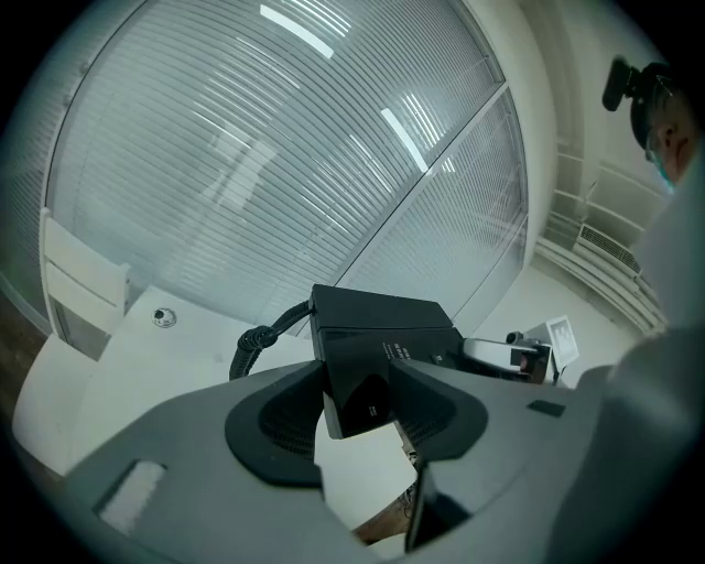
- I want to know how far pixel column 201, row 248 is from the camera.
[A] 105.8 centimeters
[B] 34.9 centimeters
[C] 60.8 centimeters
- B
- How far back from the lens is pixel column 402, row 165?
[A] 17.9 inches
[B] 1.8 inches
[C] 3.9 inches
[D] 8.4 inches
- A
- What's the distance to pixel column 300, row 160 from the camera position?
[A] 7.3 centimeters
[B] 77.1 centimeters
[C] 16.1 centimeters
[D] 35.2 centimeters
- D
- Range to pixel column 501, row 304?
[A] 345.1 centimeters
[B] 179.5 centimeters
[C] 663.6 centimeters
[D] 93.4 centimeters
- B
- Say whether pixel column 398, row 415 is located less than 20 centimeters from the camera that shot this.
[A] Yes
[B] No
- A
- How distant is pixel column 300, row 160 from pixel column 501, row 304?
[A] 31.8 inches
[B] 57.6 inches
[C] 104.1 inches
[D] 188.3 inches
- C
